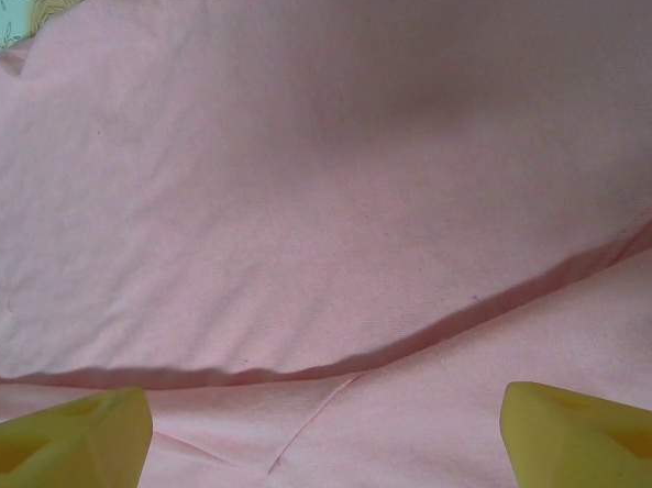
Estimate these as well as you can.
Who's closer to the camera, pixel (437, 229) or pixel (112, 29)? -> pixel (437, 229)
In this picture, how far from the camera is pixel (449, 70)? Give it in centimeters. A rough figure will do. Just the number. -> 14
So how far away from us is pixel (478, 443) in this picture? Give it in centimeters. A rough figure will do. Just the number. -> 16
